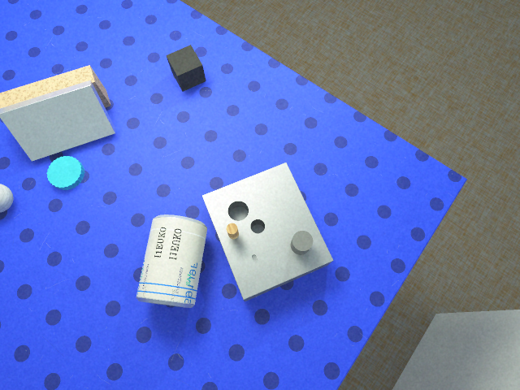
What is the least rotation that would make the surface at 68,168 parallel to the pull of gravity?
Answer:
90 degrees
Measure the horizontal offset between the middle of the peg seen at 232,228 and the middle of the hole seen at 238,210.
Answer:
1.3 in
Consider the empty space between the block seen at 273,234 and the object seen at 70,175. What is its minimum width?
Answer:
7.6 in
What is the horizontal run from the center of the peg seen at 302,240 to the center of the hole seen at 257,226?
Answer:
2.4 in
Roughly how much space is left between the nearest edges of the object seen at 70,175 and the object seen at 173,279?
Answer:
5.7 in
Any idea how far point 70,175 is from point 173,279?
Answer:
9.6 in
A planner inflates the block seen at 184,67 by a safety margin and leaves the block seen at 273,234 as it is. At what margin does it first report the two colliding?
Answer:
7.7 in
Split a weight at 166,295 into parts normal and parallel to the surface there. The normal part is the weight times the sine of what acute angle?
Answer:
77 degrees
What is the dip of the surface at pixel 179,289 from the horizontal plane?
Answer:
36 degrees
